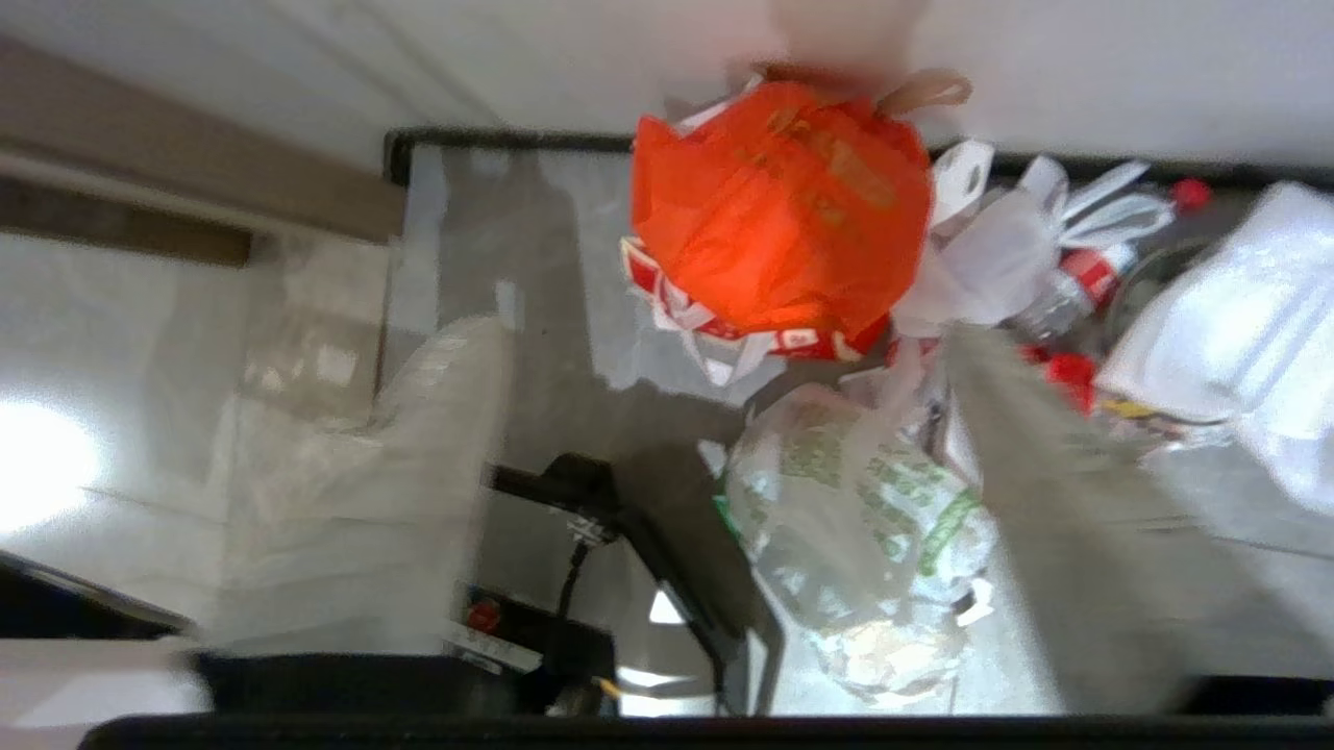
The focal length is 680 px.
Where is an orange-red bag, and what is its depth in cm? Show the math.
Pixel: (780, 209)
Edge pixels: (633, 204), (929, 210)
Size in pixels = √((929 - 633)² + (210 - 204)²) = 296 px
True size ≈ 23.7 cm
Depth = focal length × true size / size in pixels = 680 × 23.7 / 296 = 54.4 cm
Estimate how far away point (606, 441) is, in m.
0.878
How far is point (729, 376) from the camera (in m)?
0.716
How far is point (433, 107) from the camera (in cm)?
80.8
